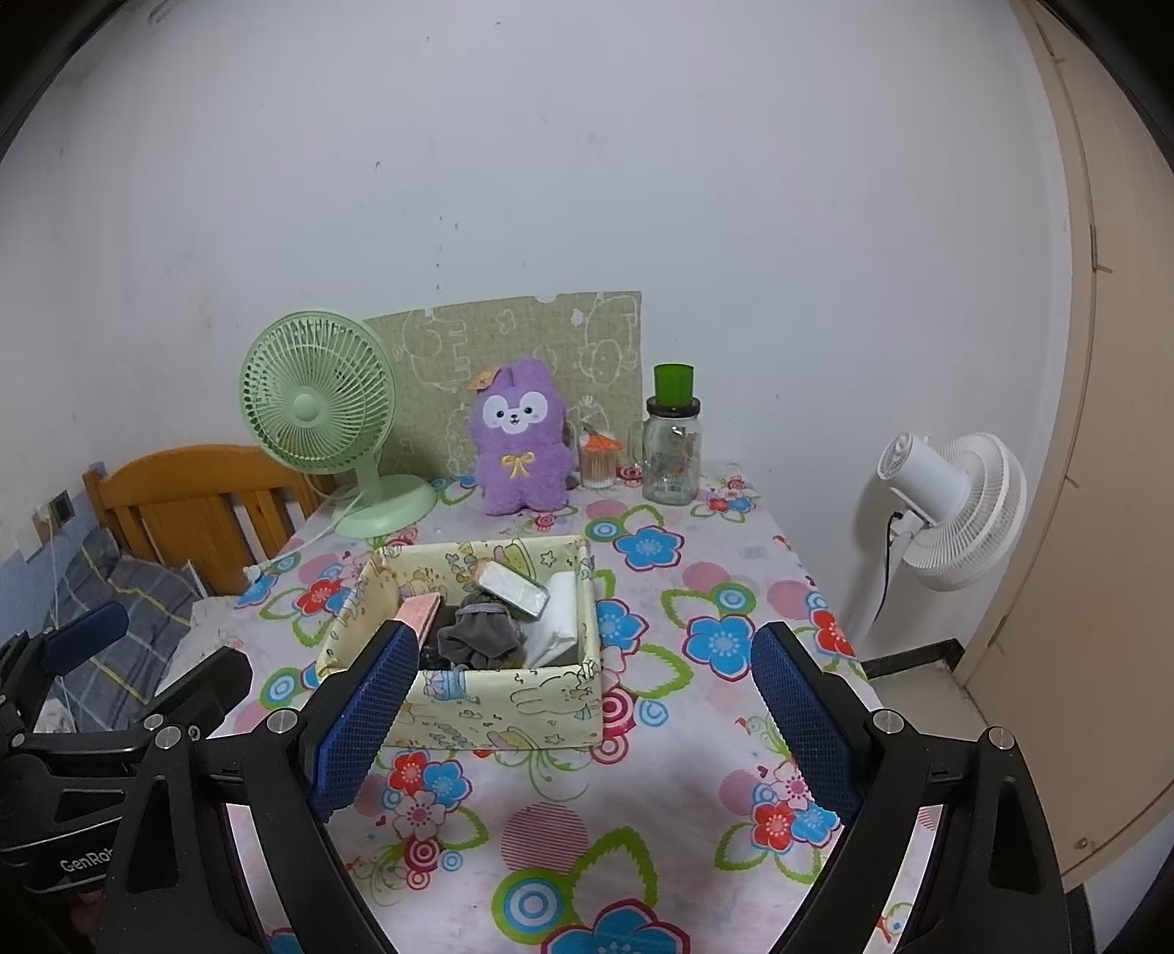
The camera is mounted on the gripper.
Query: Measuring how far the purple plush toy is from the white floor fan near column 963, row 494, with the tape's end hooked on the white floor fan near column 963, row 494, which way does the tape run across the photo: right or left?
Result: Left.
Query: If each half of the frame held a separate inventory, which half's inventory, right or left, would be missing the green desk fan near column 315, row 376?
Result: Right.
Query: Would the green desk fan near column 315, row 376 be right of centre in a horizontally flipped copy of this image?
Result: Yes.
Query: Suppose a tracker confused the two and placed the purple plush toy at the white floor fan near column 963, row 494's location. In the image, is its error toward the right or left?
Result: Right.
